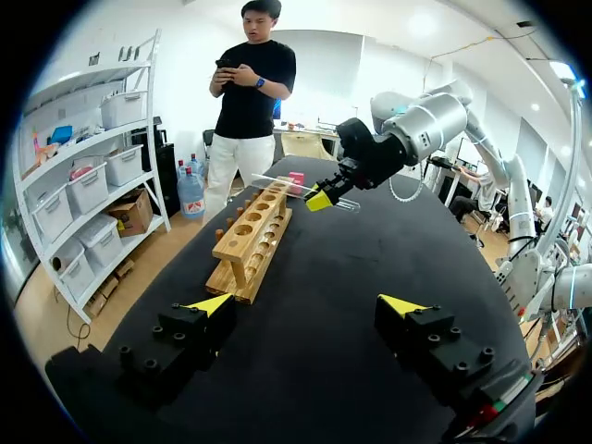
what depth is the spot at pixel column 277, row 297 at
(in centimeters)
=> 24.6 cm
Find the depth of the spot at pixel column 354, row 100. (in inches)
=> 91.6 in
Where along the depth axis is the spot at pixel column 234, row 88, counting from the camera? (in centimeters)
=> 68.9 cm
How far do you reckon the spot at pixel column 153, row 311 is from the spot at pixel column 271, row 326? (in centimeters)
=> 16.4 cm
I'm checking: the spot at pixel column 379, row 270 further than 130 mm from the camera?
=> yes
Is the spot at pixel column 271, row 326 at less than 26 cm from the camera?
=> yes
